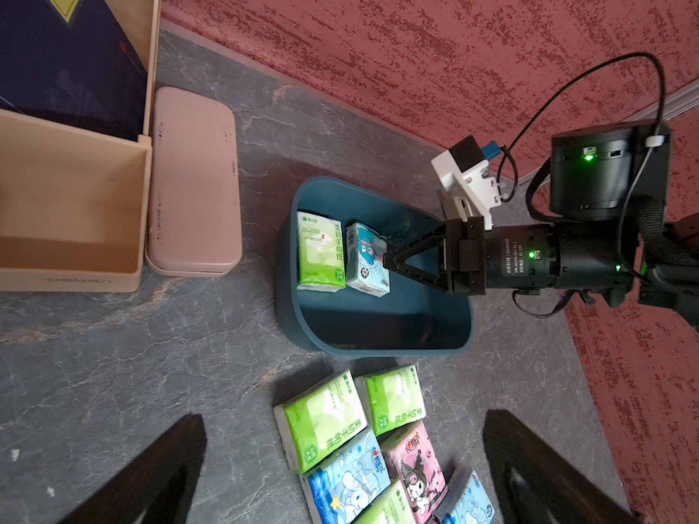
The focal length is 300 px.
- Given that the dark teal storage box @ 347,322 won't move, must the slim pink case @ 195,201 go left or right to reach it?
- right
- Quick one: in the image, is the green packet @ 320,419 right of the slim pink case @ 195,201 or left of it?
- right
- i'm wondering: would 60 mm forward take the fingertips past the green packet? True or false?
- false
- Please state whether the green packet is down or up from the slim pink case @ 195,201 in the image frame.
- down
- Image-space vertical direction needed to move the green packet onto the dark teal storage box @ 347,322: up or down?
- up
